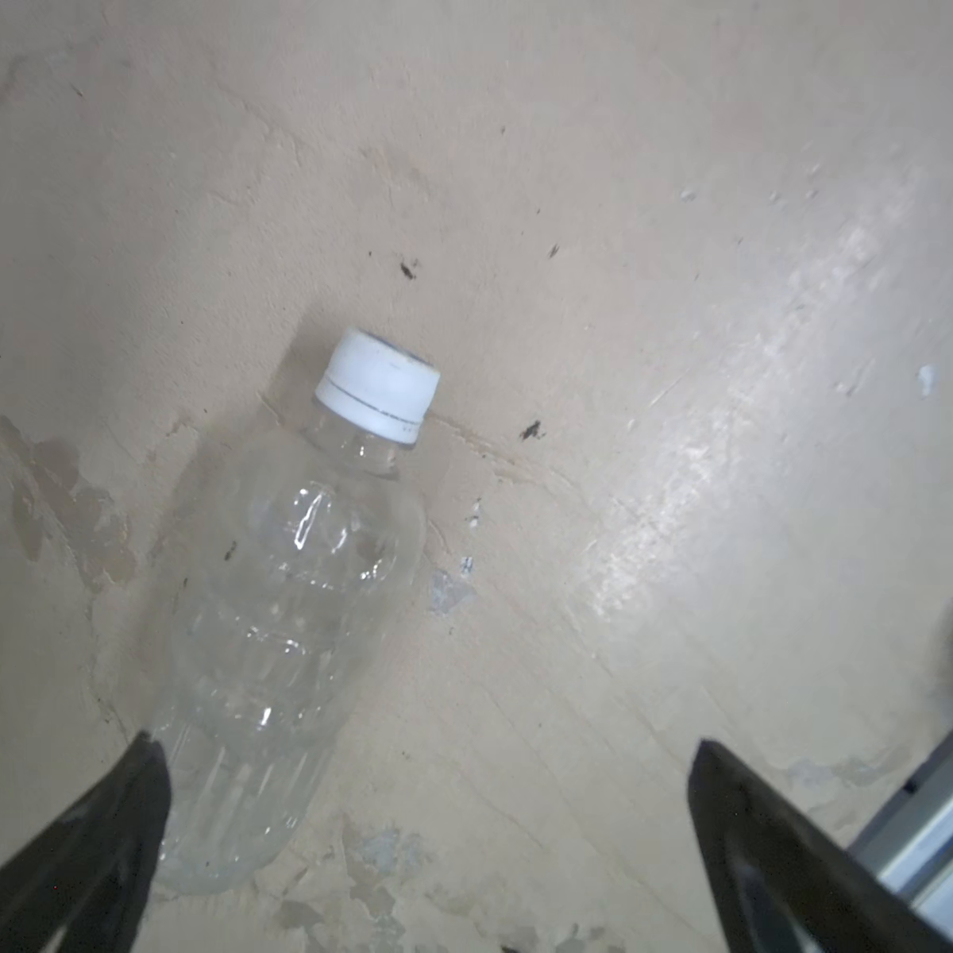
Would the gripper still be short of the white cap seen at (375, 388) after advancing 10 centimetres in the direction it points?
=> No
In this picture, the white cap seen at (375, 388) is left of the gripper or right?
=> left
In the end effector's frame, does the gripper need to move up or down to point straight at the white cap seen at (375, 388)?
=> Up
